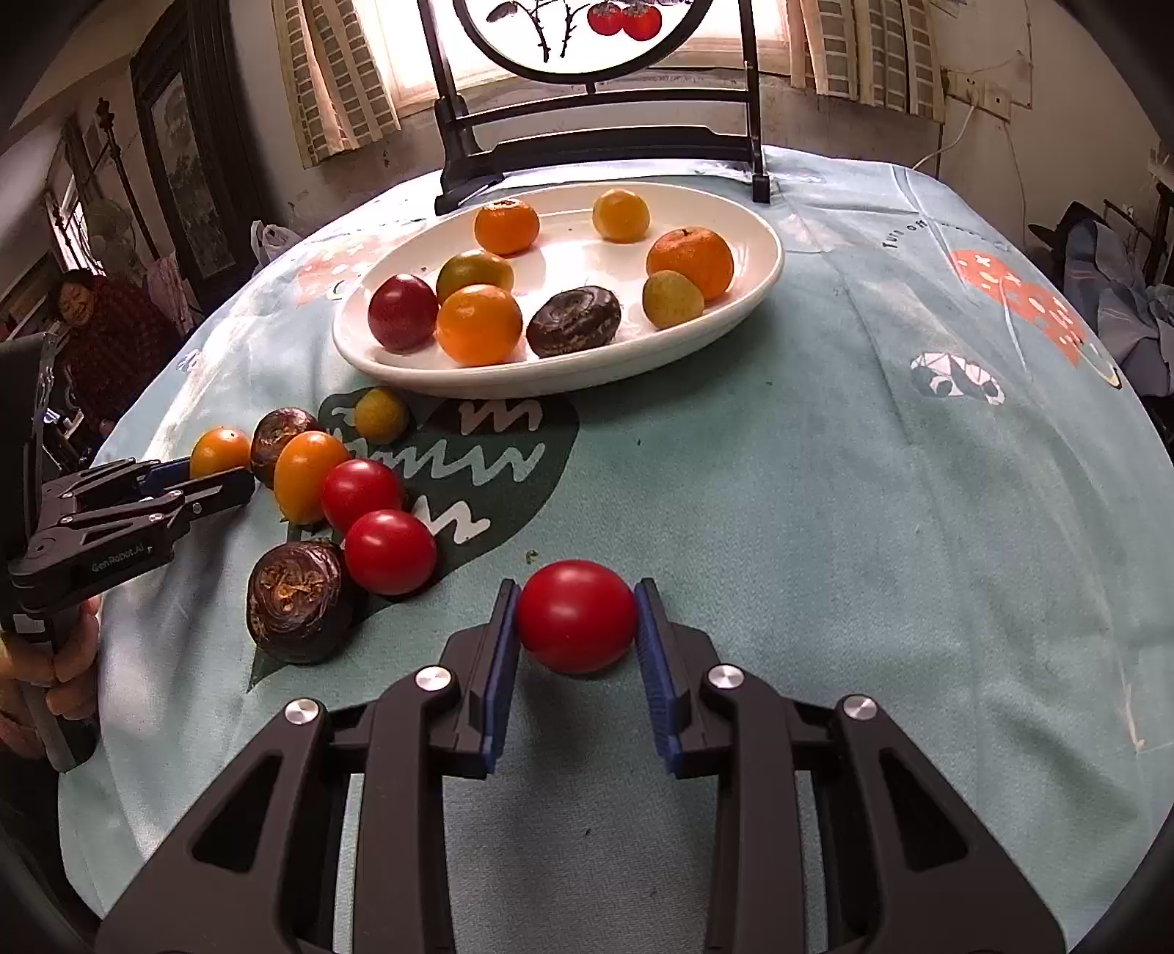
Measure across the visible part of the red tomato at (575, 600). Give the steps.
Physical size ≈ 2.9 cm
Endpoints: (575, 560), (575, 674)
Size in pixels = 674 − 560 = 114 px
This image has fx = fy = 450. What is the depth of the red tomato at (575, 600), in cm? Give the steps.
Depth = focal length × physical size ÷ size in pixels = 450 × 2.9 ÷ 114 = 11.4 cm
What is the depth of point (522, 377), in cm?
15.2
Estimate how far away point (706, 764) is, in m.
0.064
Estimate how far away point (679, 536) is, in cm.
14.0
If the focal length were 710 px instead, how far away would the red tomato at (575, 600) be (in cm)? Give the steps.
Depth = focal length × physical size ÷ size in pixels = 710 × 2.9 ÷ 114 = 18.1 cm
